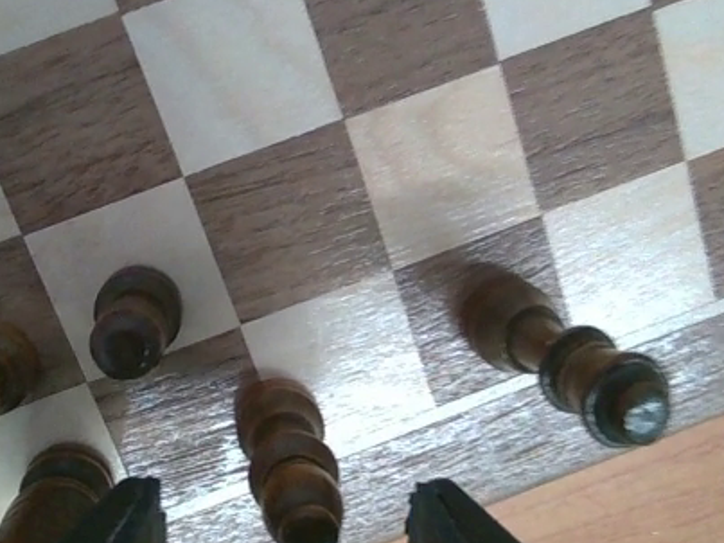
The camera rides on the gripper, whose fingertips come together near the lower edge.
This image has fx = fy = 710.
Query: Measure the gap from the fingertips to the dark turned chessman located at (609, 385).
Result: 4.7 centimetres.
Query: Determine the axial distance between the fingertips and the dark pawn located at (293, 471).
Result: 0.9 centimetres.
